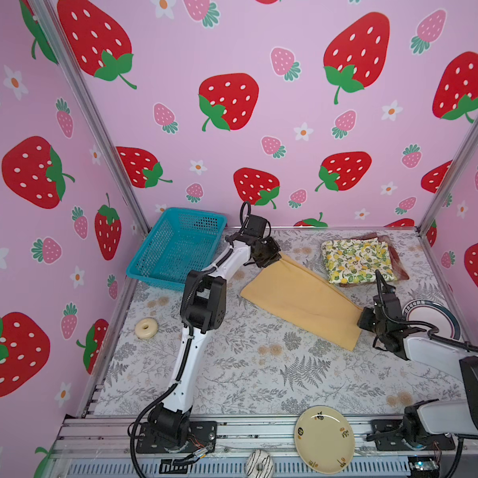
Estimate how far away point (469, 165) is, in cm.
100.2
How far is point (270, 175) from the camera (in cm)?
108.0
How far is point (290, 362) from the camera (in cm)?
88.4
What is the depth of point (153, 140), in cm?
95.7
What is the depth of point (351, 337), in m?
0.931
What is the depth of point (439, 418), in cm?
58.8
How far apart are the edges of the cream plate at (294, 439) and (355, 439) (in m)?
0.157
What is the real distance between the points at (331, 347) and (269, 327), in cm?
20.4
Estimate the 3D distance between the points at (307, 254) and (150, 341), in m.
0.644
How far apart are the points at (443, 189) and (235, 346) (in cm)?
95.6
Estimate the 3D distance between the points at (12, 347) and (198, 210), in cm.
73.9
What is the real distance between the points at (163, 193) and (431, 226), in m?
1.106
